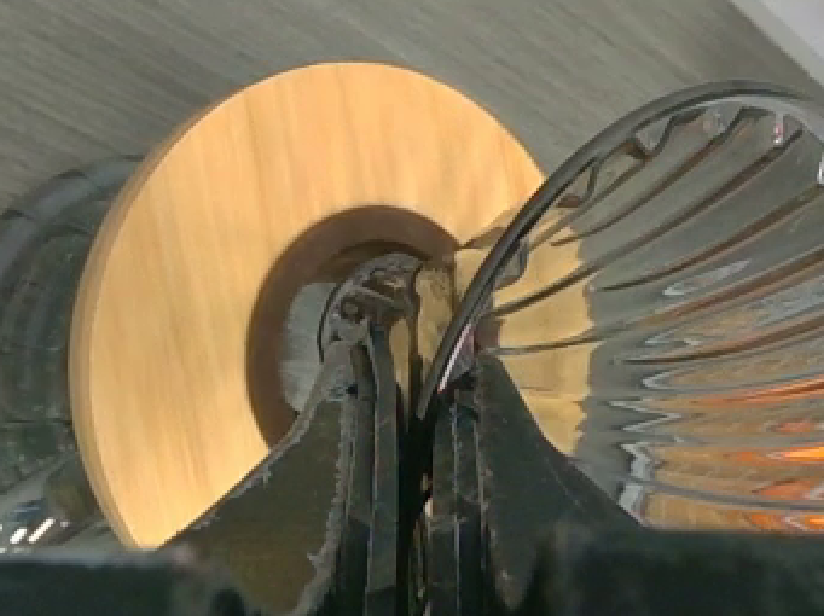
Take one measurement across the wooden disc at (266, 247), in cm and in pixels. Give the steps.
True span ≈ 10.0 cm
Edge pixels: (77, 433), (434, 83)
Apparent span = √((434 - 77)² + (433 - 83)²) = 500 px
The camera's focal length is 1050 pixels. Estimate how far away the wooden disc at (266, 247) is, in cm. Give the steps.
Depth = focal length × true span / apparent span = 1050 × 10.0 / 500 = 21.0 cm
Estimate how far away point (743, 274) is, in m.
0.175
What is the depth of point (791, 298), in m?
0.176
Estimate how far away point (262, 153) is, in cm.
19.9
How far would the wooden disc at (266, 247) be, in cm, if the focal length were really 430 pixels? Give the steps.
Depth = focal length × true span / apparent span = 430 × 10.0 / 500 = 8.6 cm
